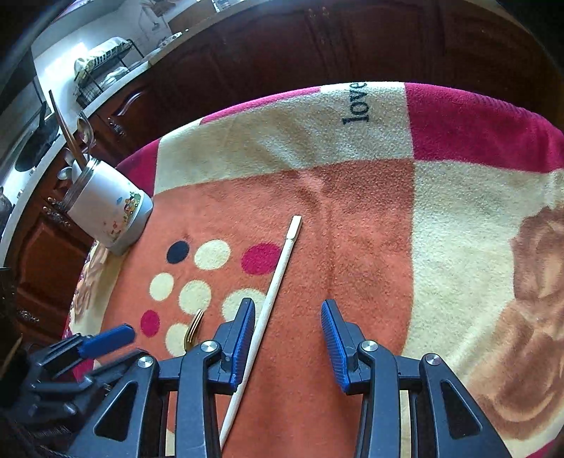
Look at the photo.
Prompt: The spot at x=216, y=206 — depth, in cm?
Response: ~22 cm

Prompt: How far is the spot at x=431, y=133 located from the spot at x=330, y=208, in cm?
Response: ~12 cm

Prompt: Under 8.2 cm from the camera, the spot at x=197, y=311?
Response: no

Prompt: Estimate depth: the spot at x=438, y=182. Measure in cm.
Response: ~14 cm

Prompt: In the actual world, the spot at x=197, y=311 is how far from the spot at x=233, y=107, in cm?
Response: ~23 cm

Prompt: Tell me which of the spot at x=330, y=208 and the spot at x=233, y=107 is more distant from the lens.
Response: the spot at x=233, y=107

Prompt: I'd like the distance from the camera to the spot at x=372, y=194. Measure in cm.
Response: ~16 cm

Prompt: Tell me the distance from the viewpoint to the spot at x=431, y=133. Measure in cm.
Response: ~14 cm

